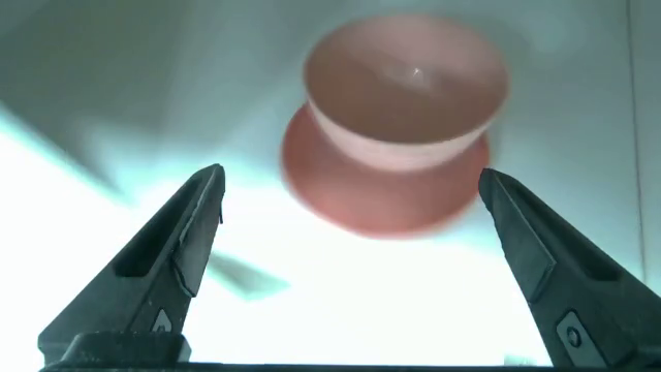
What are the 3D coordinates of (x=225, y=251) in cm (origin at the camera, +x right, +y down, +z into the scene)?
(-8.5, 5.3, 27.2)

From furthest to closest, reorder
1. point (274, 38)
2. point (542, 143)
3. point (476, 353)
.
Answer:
point (274, 38), point (542, 143), point (476, 353)

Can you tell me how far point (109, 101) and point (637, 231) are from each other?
0.510m

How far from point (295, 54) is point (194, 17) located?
160mm

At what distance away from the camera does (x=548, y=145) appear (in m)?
0.297

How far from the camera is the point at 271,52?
40.3 cm

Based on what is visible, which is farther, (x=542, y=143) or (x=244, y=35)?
(x=244, y=35)

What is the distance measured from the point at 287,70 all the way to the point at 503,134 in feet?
0.782

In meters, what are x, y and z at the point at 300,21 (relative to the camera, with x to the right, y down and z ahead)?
(-0.039, -0.215, 0.432)

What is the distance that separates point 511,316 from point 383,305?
8.5 cm

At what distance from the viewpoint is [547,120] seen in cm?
31.2

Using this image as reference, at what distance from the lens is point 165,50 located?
1.337ft

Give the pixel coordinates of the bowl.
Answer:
[406,93]

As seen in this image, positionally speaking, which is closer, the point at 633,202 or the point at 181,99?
the point at 633,202

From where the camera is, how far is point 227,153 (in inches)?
12.82

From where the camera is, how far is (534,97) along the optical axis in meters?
0.330

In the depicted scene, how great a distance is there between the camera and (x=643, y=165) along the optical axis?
0.834 feet

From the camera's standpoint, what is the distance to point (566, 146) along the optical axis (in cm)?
29.5
